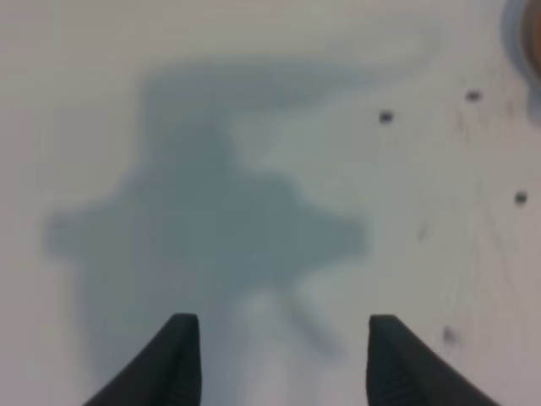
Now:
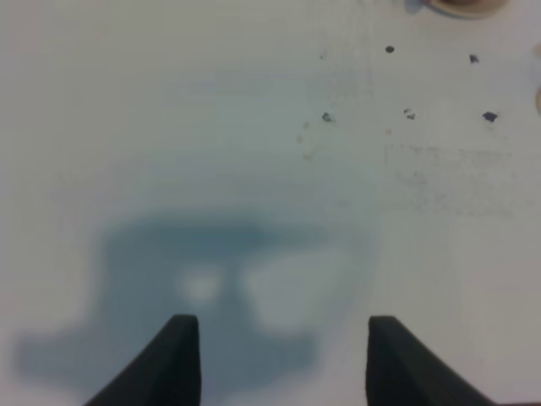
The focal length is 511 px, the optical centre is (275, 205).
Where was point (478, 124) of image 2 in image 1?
out of view
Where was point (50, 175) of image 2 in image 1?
out of view
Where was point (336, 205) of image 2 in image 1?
out of view
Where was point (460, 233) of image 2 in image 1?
out of view
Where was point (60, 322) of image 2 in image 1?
out of view
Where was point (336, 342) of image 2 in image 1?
out of view
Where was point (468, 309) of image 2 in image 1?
out of view
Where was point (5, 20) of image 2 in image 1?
out of view
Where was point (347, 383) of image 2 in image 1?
out of view
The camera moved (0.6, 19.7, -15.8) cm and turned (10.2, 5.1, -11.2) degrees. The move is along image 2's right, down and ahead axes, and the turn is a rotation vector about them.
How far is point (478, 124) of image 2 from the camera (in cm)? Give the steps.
Match in image 1: out of view, so can't triangulate
Depth ≈ 41.8 cm
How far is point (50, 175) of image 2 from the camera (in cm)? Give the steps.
Match in image 1: out of view, so can't triangulate
Depth ≈ 35.3 cm
